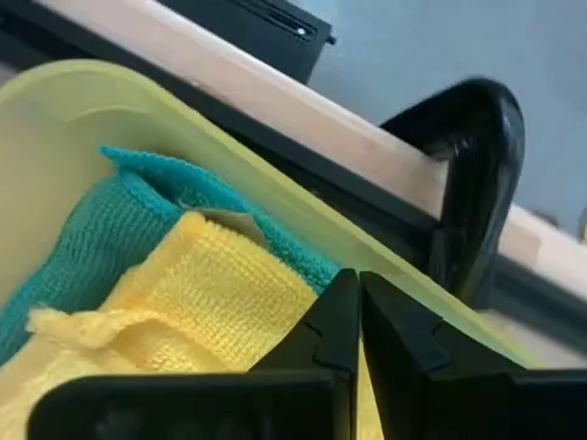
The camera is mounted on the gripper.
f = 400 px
As the crow flies, the yellow towel seen at 196,311 to the spot at 218,149 is 5.0 centimetres.
In this image, the depth of the yellow towel seen at 196,311 is roughly 11.7 centimetres.
The teal towel seen at 124,232 and the black clamp seen at 477,183 sit about 11.3 centimetres from each other.
The direct distance between the spot at 99,368 and the spot at 586,319 works out to 17.5 centimetres.
The real-world distance between the spot at 363,303 and the spot at 483,229 is approximately 6.0 centimetres.
The distance from the camera to the teal towel seen at 124,232 comes out to 12.4 centimetres.
